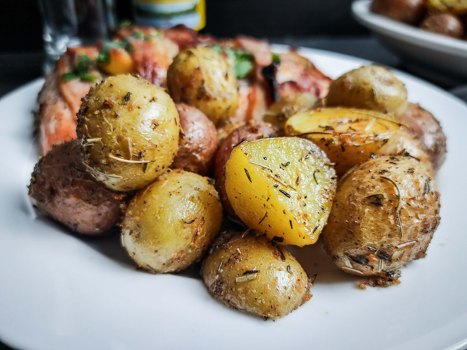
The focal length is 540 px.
Measured from the camera, point (458,128) is 272 millimetres away.
Along the camera's viewing axis, the roasted baby potato at (355,136) is 196 millimetres out.
From the roasted baby potato at (355,136) to the red-skinned potato at (73,192) it is 104 millimetres.
The photo places the red-skinned potato at (73,192) at a depth of 194 millimetres.
